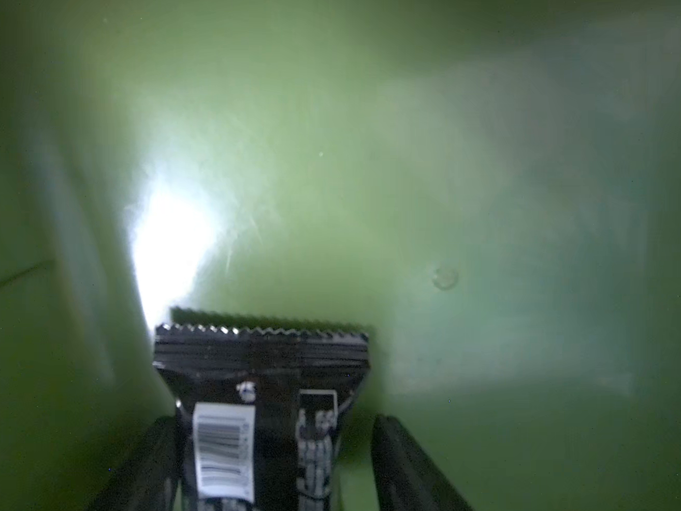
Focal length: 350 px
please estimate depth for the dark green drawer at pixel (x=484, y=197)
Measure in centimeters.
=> about 9.1 cm
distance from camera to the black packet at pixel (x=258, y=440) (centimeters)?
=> about 8.2 cm
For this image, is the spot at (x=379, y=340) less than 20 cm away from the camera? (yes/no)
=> yes
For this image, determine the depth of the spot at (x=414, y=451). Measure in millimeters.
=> about 85 mm
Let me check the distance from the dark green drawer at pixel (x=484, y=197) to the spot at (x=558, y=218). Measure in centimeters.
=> about 1.8 cm
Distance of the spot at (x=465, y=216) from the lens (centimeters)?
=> about 9.2 cm
